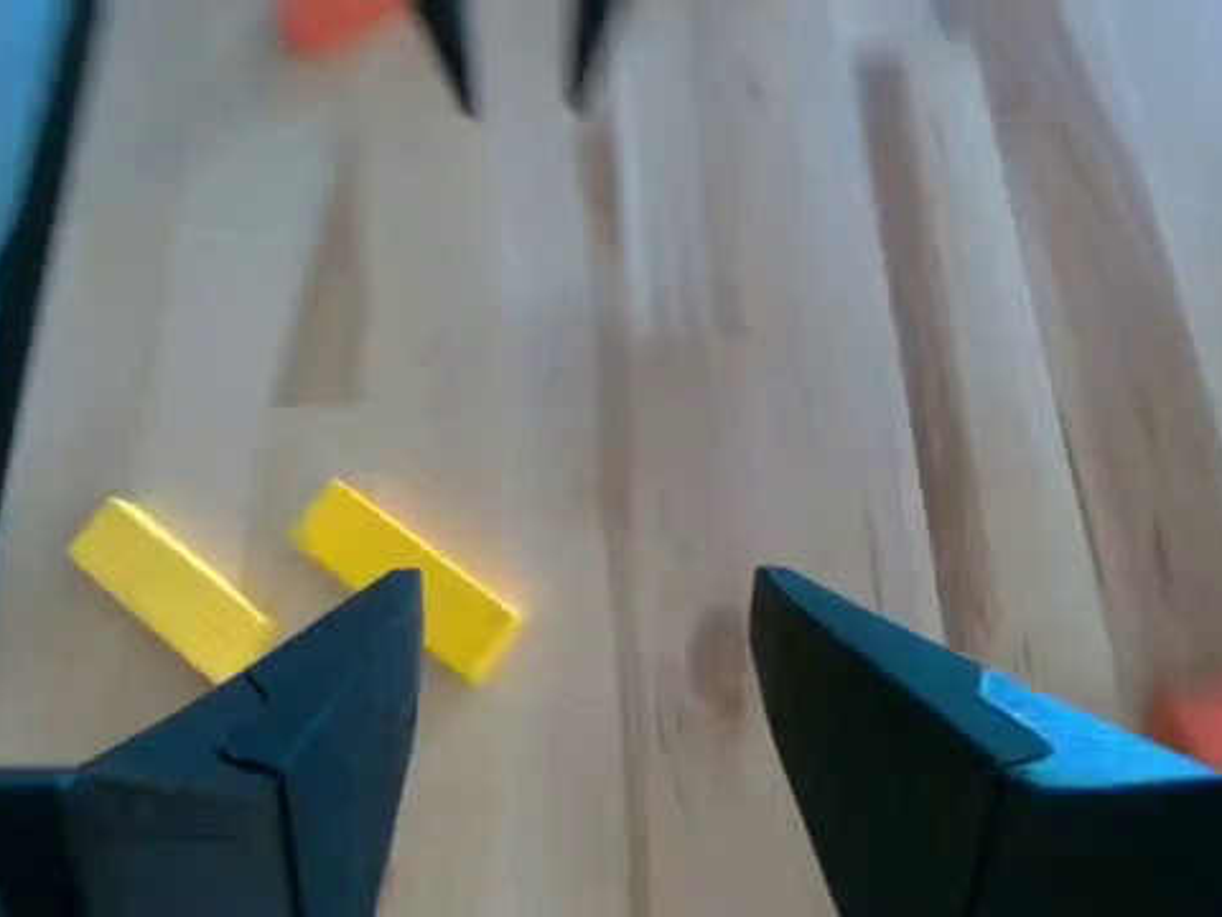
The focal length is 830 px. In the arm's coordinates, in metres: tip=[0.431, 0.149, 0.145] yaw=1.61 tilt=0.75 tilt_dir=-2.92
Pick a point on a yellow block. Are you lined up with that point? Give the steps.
Yellow block: at (141, 564)
Spot straight below the gripper: (634, 705)
Gap right in the image ≈ -0.154 m
Gap up in the image ≈ 0.043 m
Image right, in the arm's axes = (cos(yaw), sin(yaw)) = (cos(1.61), sin(1.61)) = (-0.039, 0.999)
Image up, in the arm's axes = (-sin(yaw), cos(yaw)) = (-0.999, -0.039)
Move = gap right × image right + gap up × image up = -0.154 × (-0.039, 0.999) + 0.043 × (-0.999, -0.039) = (-0.037, -0.156) m
Goal = tip + move = (0.431, 0.149) + (-0.037, -0.156) = (0.394, -0.007) m
Length of the move = √((-0.037)² + (-0.156)²) = 0.160 m
Lined up (within 0.02 m)? 0.160 ≥ 0.02, so no
